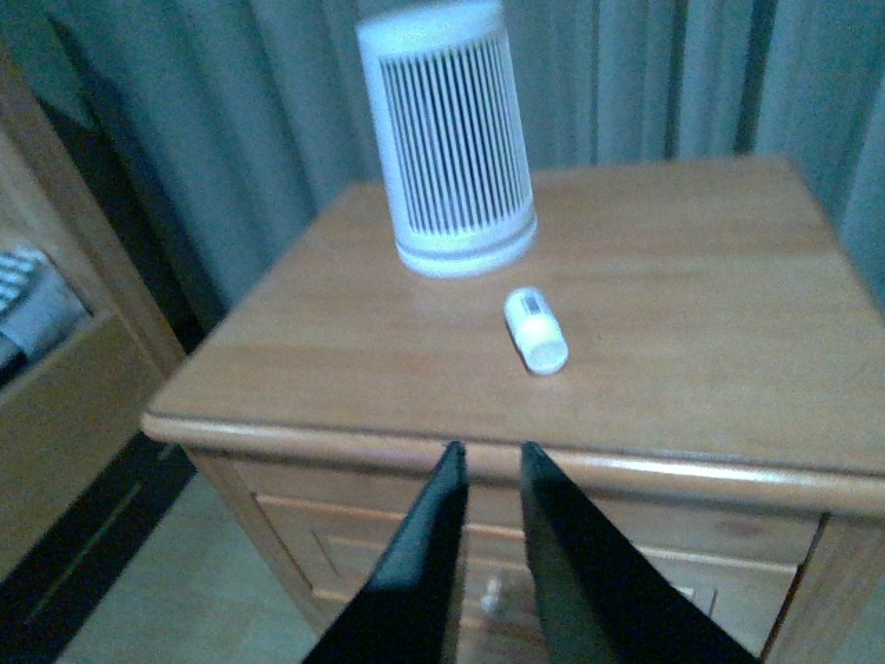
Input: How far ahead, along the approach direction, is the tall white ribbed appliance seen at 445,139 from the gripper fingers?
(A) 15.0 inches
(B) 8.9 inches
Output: (A)
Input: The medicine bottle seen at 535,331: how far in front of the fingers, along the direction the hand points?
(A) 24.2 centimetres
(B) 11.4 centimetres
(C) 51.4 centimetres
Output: (A)
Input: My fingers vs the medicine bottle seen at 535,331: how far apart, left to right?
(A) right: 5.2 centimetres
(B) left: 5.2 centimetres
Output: (A)
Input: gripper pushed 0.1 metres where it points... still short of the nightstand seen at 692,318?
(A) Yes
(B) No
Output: (A)
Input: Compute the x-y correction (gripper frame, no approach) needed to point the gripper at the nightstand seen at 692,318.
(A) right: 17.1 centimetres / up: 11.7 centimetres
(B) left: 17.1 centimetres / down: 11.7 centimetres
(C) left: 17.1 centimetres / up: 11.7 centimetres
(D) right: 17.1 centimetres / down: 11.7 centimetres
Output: (D)
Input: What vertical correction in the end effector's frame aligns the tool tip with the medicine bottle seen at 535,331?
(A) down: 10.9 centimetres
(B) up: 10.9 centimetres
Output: (A)
